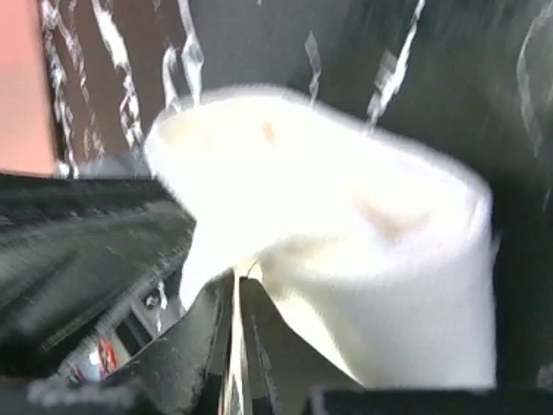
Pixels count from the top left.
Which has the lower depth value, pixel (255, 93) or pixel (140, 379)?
pixel (140, 379)

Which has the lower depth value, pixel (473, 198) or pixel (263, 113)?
pixel (473, 198)

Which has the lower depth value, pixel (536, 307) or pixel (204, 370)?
pixel (204, 370)

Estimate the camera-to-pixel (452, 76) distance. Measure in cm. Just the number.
10.3

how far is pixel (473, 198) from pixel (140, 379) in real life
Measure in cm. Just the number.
6.6

